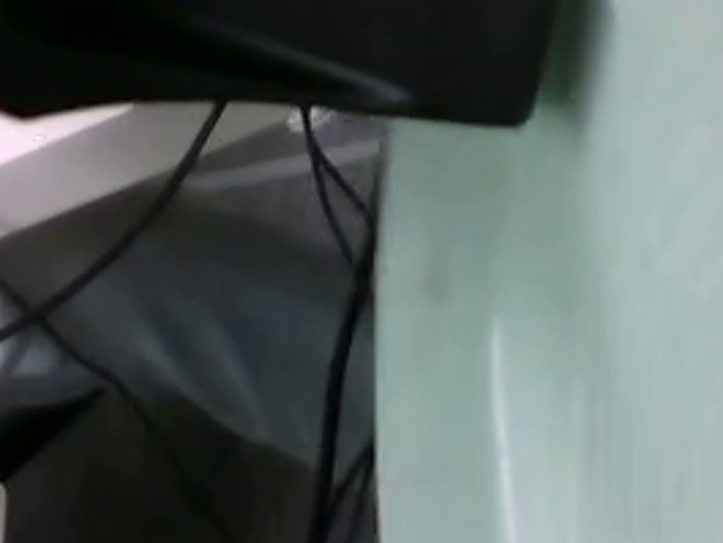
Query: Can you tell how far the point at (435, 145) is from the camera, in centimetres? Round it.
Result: 22 cm
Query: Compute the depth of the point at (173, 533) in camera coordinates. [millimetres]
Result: 1953 mm
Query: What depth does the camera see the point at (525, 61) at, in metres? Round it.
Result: 0.20 m
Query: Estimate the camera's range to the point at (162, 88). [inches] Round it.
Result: 8 in
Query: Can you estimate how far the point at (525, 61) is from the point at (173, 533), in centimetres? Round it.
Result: 181 cm
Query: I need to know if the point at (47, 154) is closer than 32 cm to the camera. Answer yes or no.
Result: No
